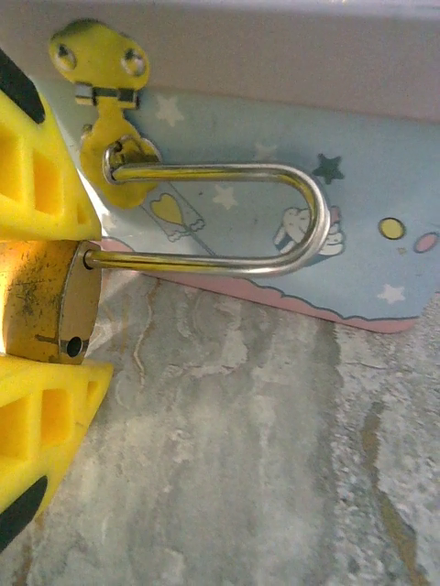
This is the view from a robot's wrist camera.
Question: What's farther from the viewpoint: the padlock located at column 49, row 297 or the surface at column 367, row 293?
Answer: the surface at column 367, row 293

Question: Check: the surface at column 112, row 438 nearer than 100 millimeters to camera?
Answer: yes

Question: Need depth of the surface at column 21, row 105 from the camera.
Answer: around 58 millimeters

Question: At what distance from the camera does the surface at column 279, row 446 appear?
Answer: around 82 millimeters

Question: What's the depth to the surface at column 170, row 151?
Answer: around 81 millimeters

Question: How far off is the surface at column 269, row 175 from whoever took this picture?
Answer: around 72 millimeters

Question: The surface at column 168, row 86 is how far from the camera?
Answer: around 71 millimeters

